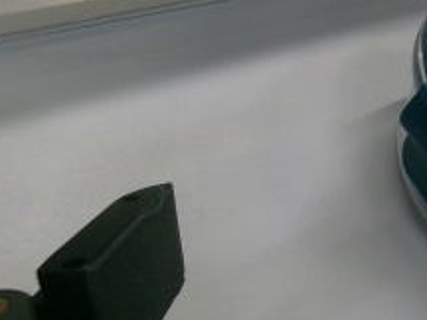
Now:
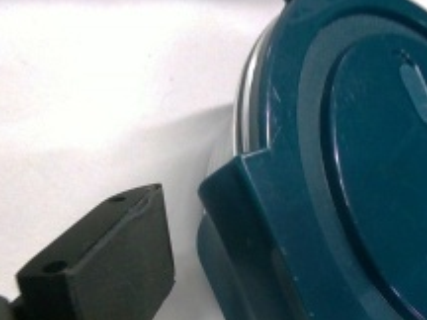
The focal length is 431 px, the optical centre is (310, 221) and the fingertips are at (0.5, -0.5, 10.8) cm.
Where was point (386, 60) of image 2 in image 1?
out of view
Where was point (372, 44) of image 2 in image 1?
out of view
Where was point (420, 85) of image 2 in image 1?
out of view
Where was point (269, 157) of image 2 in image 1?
out of view
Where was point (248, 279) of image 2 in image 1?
out of view
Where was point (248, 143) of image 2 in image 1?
[426, 78]
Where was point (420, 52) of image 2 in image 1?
out of view
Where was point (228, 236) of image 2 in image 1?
[424, 141]
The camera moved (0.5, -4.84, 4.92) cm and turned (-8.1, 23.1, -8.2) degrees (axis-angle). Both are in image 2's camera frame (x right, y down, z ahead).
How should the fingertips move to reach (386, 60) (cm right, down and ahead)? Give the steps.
In image 1: out of view, so can't triangulate
Depth by eye ≈ 13.7 cm
Right of the camera = (x - centre x) * depth / focal length = (386 - 310) * 13.7 / 431 = 2.4 cm
Down from the camera = (y - centre y) * depth / focal length = (60 - 221) * 13.7 / 431 = -5.1 cm
Offset = (right, down, depth) - fingertips = (2.4, -5.1, 13.7) - (0.5, -0.5, 10.8) = (1.9, -4.6, 2.9) cm
Between the fingers? no
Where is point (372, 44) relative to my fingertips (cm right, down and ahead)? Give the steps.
In image 1: out of view, so can't triangulate
Depth by eye ≈ 13.4 cm
Right of the camera = (x - centre x) * depth / focal length = (372 - 310) * 13.4 / 431 = 1.9 cm
Down from the camera = (y - centre y) * depth / focal length = (44 - 221) * 13.4 / 431 = -5.5 cm
Offset = (right, down, depth) - fingertips = (1.9, -5.5, 13.4) - (0.5, -0.5, 10.8) = (1.4, -5.0, 2.6) cm
Between the fingers? no
